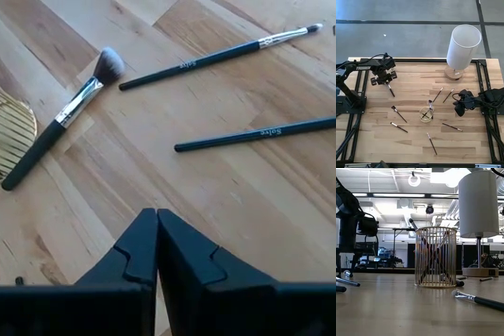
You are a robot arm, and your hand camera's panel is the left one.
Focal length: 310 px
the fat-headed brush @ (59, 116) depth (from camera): 234 mm
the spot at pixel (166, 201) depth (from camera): 203 mm
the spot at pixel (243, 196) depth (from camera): 193 mm
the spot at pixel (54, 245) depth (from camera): 213 mm
